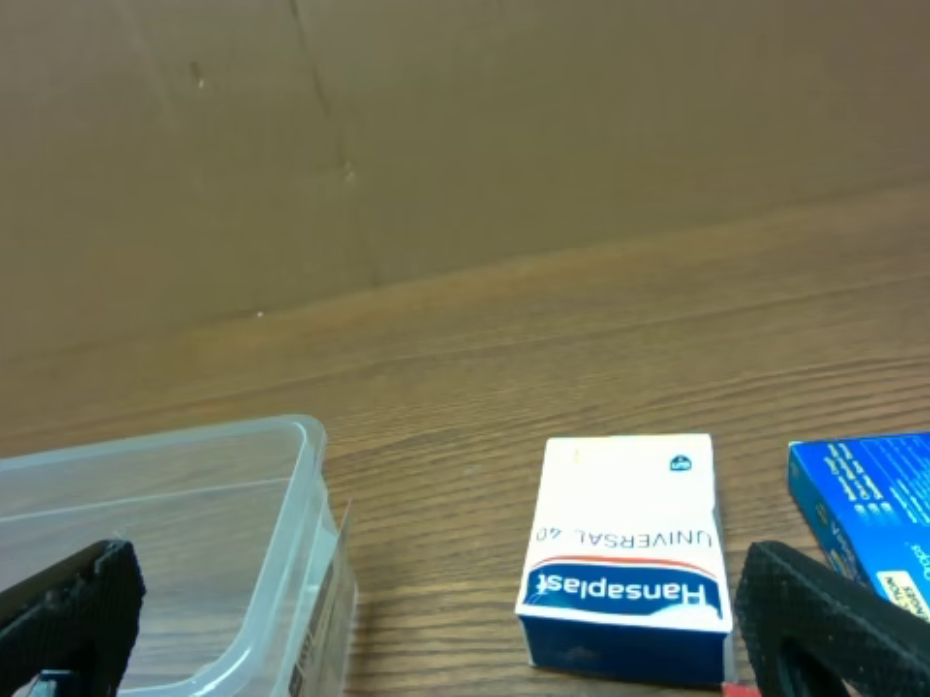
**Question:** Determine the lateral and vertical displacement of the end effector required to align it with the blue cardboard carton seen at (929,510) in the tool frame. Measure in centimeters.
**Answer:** 19.8 cm right, 9.2 cm down

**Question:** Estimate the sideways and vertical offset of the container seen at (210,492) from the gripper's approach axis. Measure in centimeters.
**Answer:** 10.8 cm left, 12.0 cm down

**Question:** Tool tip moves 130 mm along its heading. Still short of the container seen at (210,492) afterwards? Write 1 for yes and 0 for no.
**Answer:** 1

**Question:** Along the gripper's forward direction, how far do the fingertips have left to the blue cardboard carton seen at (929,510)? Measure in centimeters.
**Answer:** 12.8 cm

